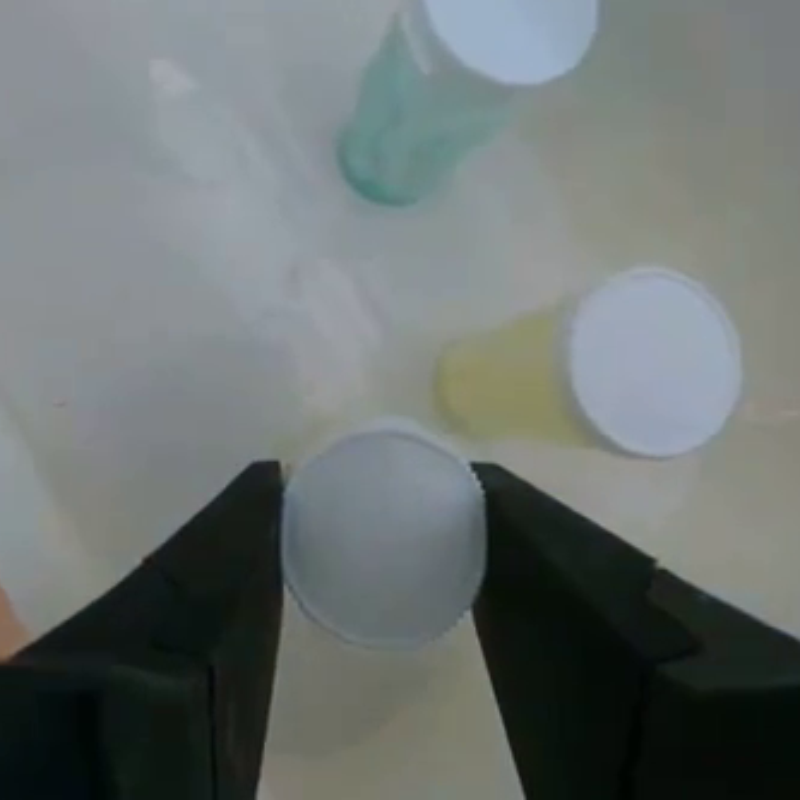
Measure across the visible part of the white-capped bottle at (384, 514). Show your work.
Physical size ≈ 2.8 cm
Opposite edges: (384, 419), (384, 647)
Apparent size = 647 - 419 = 228 px
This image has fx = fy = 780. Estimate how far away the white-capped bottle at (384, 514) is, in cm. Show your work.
Distance = focal length · physical size / apparent size = 780 · 2.8 / 228 = 9.6 cm
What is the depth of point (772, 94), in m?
0.186
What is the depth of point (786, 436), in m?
0.180
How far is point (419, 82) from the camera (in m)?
0.122
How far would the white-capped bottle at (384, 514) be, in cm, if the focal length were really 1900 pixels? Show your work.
Distance = focal length · physical size / apparent size = 1900 · 2.8 / 228 = 23.3 cm
